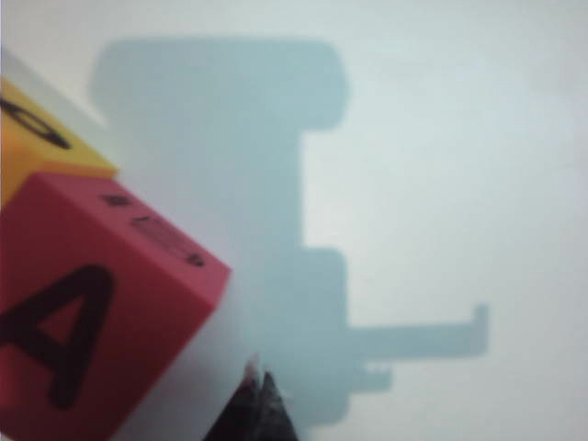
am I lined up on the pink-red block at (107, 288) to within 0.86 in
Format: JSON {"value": false}
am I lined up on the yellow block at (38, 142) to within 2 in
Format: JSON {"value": false}
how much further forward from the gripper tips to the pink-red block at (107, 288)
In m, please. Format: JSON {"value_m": 0.009}
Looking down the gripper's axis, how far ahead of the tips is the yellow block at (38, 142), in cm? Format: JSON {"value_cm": 3.0}
